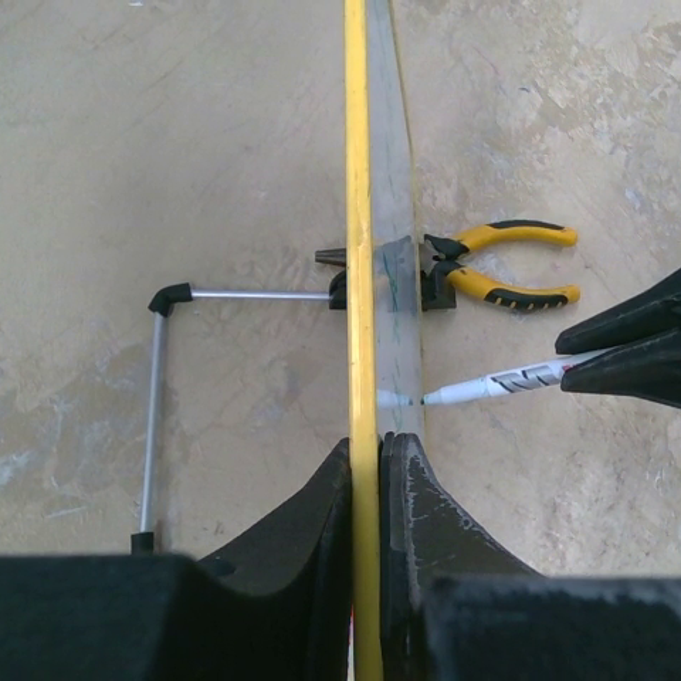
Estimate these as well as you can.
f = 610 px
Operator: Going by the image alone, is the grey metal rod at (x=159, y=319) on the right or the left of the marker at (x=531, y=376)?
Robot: left
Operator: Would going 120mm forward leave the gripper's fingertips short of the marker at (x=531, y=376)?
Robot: no
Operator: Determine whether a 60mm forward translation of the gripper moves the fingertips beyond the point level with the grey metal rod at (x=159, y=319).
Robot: no
